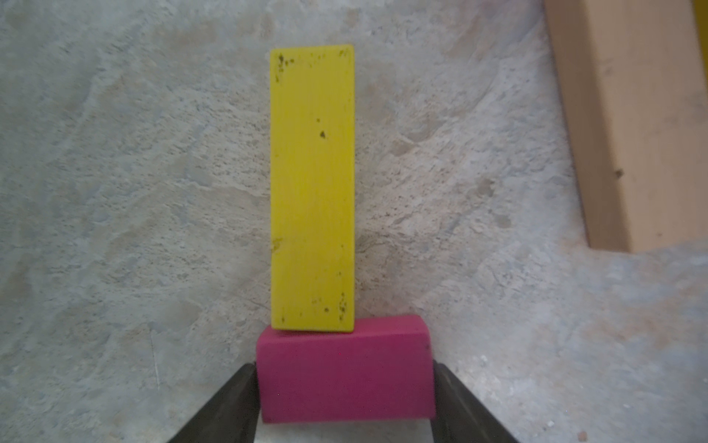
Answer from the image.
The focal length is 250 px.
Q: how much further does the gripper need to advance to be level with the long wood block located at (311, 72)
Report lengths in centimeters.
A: The long wood block located at (311, 72) is 2.9 cm ahead.
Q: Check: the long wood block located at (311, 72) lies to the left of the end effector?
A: Yes.
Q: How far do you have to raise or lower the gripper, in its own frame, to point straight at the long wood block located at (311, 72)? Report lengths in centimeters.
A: The gripper's vertical error to the long wood block located at (311, 72), expressed in its own frame, is 9.5 cm up.
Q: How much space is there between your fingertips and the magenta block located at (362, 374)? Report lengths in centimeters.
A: Distance is 2.0 cm.
